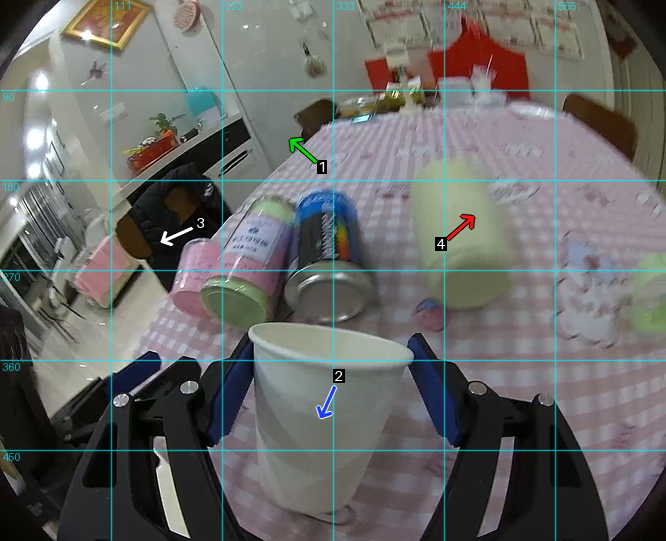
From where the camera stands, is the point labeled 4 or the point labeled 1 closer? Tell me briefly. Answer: That's the point labeled 4.
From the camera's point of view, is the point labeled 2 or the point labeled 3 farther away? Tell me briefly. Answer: The point labeled 3 is further away.
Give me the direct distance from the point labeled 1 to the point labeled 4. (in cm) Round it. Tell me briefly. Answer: I'd say 144 centimetres.
